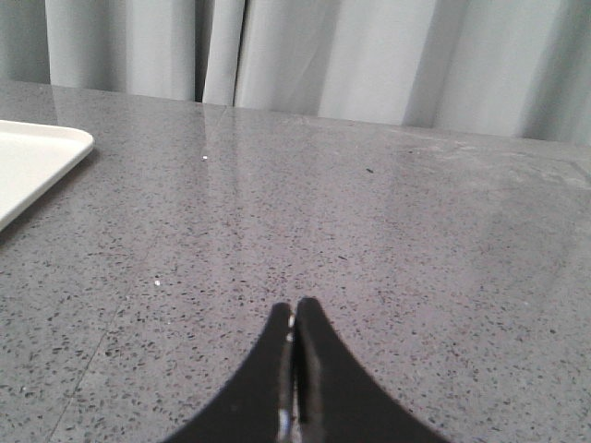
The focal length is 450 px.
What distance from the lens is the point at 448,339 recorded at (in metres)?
0.243

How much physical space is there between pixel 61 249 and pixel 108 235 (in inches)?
1.13

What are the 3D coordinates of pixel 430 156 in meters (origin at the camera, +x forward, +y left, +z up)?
(0.521, -0.158, 0.062)

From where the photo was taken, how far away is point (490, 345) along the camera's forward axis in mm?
242

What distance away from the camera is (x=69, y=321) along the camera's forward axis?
0.221 m

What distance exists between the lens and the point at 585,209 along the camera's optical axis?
0.428 m

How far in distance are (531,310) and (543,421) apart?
0.287 feet

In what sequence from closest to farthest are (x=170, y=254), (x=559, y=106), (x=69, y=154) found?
1. (x=170, y=254)
2. (x=69, y=154)
3. (x=559, y=106)

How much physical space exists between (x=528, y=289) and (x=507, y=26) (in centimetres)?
44.0

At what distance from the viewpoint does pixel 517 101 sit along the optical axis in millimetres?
629

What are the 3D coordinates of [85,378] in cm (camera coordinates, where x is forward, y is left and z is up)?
(19.3, 8.7, -7.1)

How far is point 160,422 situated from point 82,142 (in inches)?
11.85

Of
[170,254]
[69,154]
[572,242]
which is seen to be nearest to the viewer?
[170,254]

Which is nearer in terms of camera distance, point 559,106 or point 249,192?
point 249,192

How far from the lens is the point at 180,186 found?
370mm

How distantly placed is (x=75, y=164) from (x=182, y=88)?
0.274 m

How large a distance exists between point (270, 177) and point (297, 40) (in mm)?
270

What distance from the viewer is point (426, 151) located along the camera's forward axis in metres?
0.533

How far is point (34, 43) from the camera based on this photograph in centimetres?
61.0

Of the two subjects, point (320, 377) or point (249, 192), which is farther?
point (249, 192)

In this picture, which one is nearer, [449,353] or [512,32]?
[449,353]

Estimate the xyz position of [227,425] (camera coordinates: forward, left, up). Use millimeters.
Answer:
(64, 9, -30)

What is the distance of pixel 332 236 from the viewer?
327mm
